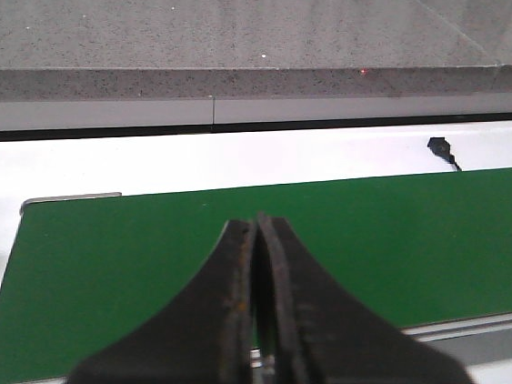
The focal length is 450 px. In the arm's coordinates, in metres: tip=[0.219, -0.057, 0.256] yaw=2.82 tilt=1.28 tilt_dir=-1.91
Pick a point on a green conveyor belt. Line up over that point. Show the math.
Green conveyor belt: at (444, 247)
Where the gripper would land: below the picture
Offset right in the picture ~ 0.174 m
Offset up in the picture ~ 0.172 m
Picture right, in the arm's axes = (cos(yaw), sin(yaw)) = (cos(2.82), sin(2.82)) = (-0.949, 0.316)
Picture up, in the arm's axes = (-sin(yaw), cos(yaw)) = (-0.316, -0.949)
Move = offset right * picture right + offset up * picture up = 0.174 * (-0.949, 0.316) + 0.172 * (-0.316, -0.949) = (-0.219, -0.108) m
New position = tip + move = (0.219, -0.057) + (-0.219, -0.108) = (0.000, -0.165) m
Distance to move = sqrt((-0.219)**2 + (-0.108)**2) = 0.244 m
Lined up before the move (within 0.02 m)? 0.244 >= 0.02, so no
